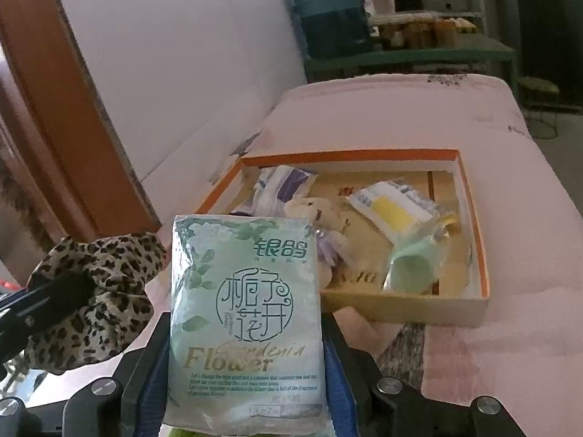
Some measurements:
From the camera's viewpoint, the farther of the orange-rimmed box and the tissue pack is the orange-rimmed box.
The tissue pack measures 0.05 m across.
